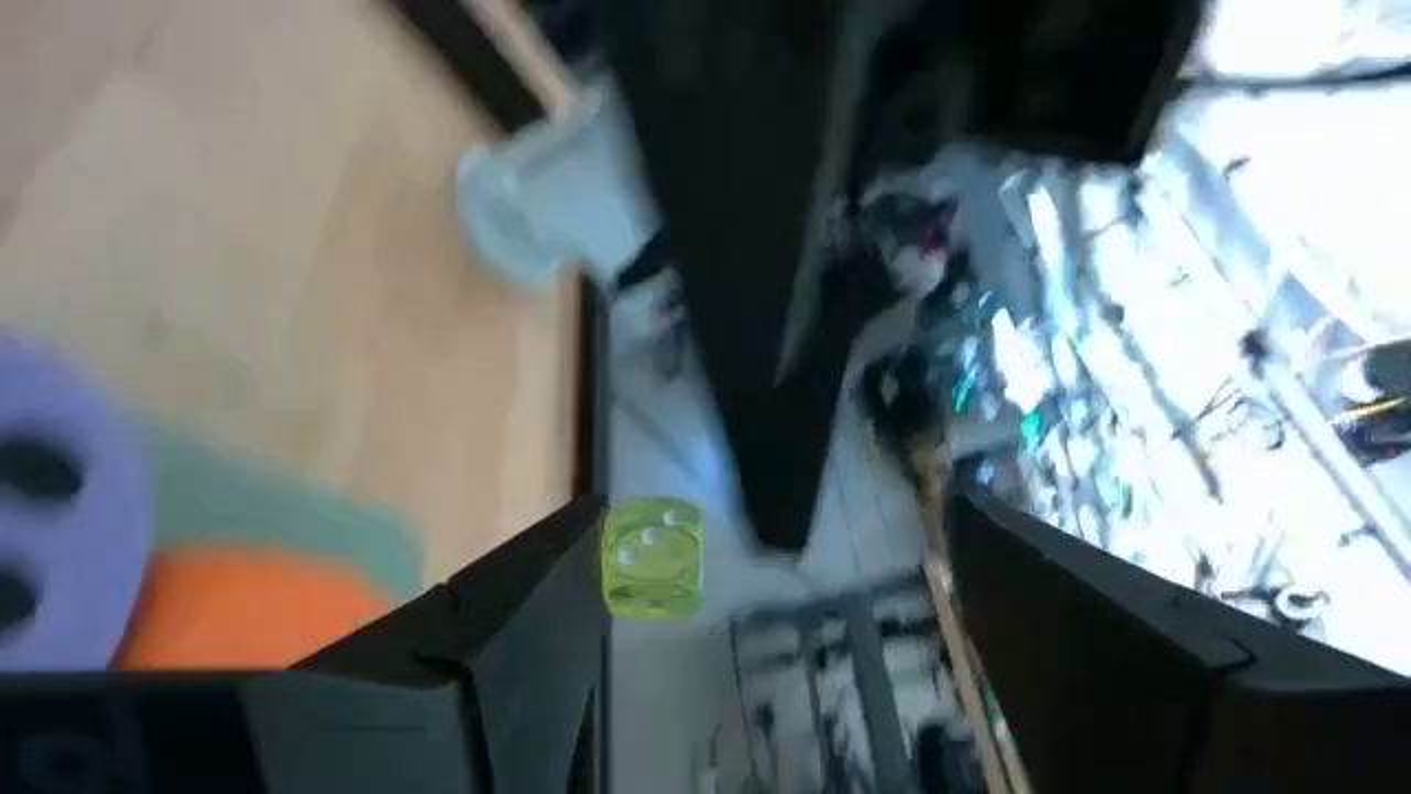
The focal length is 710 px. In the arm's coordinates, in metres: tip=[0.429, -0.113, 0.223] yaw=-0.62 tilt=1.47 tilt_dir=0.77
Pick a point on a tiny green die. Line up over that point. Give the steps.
Tiny green die: at (653, 559)
Going straight down, the gripper lands: below the picture
Gap right in the picture ≈ -0.014 m
Gap up in the picture ≈ -0.013 m (measured in the arm's xy plane; from this camera angle, the point appears above the landing spot)
Picture right, in the arm's axes = (cos(yaw), sin(yaw)) = (cos(-0.62), sin(-0.62)) = (0.814, -0.581)
Picture up, in the arm's axes = (-sin(yaw), cos(yaw)) = (0.581, 0.814)
Move = gap right · picture right + gap up · picture up = -0.014 · (0.814, -0.581) + (-0.013) · (0.581, 0.814) = (-0.019, -0.002) m
Target = tip + move = (0.429, -0.113) + (-0.019, -0.002) = (0.410, -0.115) m
Length of the move = √((-0.019)² + (-0.002)²) = 0.019 m
Lined up before the move (within 0.02 m)? 0.019 < 0.02, so yes
